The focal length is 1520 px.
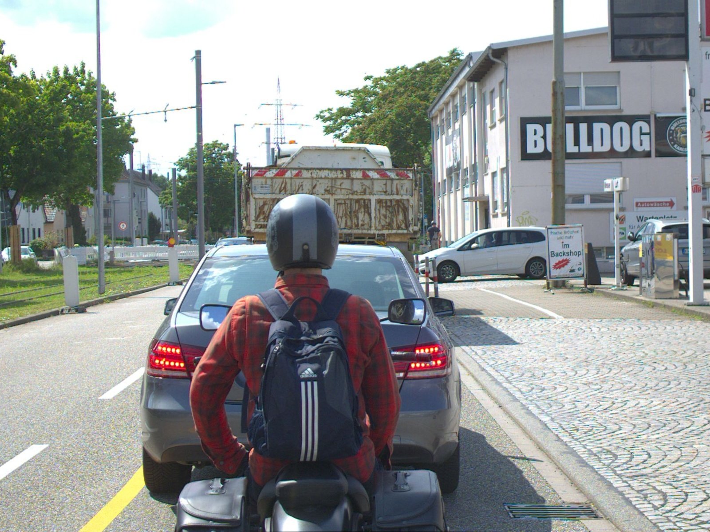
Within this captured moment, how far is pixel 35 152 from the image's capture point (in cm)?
7286

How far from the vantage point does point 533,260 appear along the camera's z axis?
46381 mm

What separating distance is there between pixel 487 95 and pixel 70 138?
71.8ft

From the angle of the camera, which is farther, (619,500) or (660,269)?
(660,269)

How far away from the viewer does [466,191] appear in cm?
7224

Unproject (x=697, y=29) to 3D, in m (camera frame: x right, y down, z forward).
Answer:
(5.74, -3.94, 25.40)

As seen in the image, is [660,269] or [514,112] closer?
[660,269]

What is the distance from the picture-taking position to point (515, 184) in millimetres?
52634

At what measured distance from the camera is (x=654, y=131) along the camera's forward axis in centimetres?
4947

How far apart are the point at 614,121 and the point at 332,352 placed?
151 ft

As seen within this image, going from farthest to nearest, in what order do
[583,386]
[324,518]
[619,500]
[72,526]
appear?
[583,386]
[619,500]
[72,526]
[324,518]

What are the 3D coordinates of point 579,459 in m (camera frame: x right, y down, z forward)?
(1.52, 1.31, 10.31)

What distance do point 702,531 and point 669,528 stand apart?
0.59ft

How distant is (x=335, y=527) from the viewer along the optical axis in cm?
442

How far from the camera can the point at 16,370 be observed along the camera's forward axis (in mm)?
17444

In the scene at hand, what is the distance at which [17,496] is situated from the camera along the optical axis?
9.01 meters

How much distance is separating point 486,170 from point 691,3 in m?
36.5

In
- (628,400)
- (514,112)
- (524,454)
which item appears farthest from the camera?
(514,112)

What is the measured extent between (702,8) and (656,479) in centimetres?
1744

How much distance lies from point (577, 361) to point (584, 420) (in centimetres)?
520

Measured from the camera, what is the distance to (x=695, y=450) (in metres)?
10.4

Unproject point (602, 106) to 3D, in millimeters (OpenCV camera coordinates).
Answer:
(8098, -5170, 49612)

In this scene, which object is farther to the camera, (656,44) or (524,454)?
(656,44)
